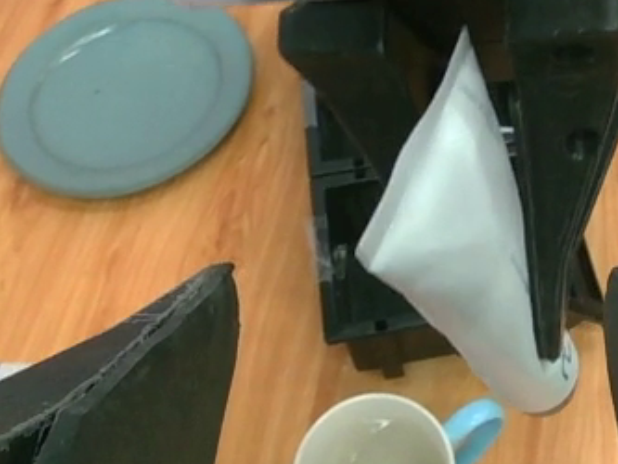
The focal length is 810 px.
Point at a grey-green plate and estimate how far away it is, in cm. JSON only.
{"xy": [125, 90], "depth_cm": 69.0}
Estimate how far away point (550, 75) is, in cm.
15.7
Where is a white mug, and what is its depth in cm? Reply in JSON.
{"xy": [381, 463], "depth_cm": 46.5}
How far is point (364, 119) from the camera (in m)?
0.18
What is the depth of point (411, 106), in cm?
17.1
